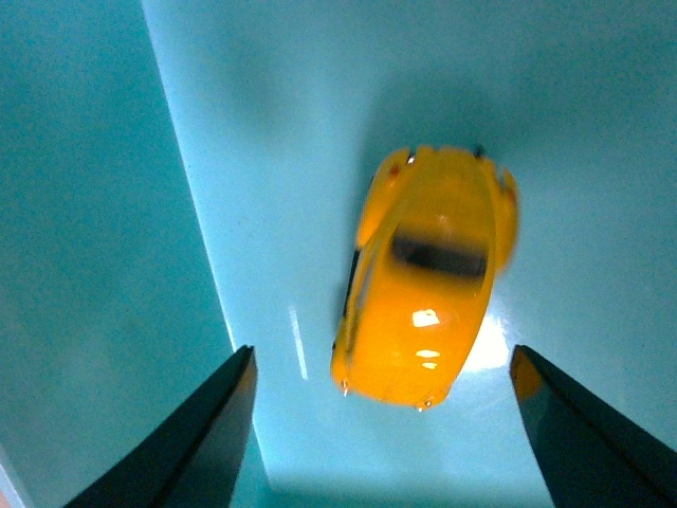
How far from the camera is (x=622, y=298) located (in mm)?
153

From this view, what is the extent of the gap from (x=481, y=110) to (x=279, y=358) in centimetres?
12.8

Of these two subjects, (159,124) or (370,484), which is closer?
(159,124)

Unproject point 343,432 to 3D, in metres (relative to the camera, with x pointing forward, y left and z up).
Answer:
(0.196, -0.002, -0.080)

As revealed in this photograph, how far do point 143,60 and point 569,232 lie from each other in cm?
15.8

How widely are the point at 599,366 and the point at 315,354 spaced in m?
0.11

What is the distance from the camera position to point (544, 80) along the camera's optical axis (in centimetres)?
13.1

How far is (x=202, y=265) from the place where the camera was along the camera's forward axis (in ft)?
0.55

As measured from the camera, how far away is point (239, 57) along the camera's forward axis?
0.14 meters

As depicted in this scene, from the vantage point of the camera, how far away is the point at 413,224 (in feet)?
0.37

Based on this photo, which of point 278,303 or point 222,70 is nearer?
point 222,70

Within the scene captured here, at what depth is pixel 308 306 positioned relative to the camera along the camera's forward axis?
17.5 centimetres

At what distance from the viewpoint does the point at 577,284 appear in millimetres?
153

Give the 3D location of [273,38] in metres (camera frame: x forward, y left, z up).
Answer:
(0.140, 0.022, 0.074)

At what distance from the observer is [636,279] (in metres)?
0.15

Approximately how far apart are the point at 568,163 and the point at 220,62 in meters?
0.12

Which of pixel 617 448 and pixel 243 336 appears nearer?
pixel 617 448

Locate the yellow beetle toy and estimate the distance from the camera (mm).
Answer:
[425,277], 110 mm
